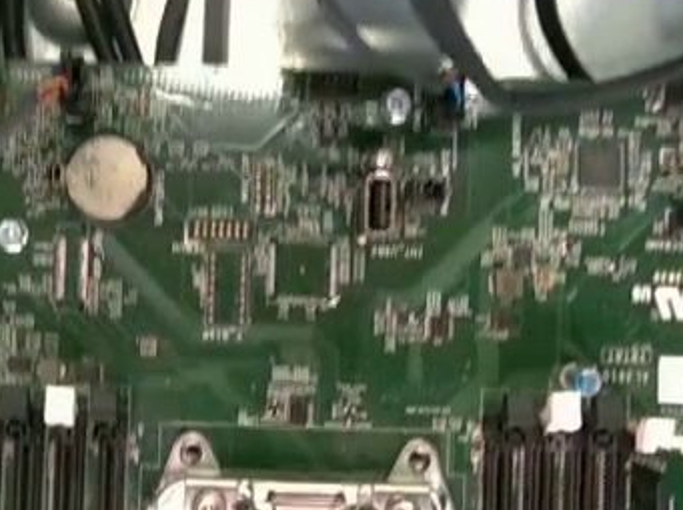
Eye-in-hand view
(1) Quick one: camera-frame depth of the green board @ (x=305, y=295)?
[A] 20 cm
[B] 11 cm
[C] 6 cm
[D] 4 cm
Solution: A
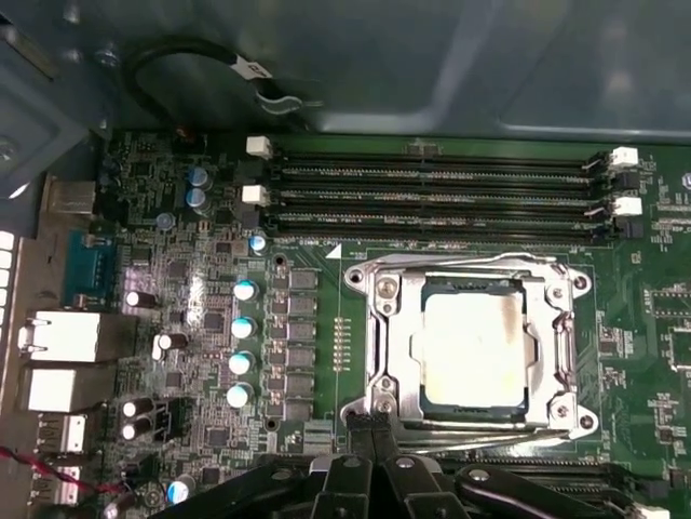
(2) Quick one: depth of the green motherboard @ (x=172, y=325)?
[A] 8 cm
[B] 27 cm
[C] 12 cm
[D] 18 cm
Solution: D
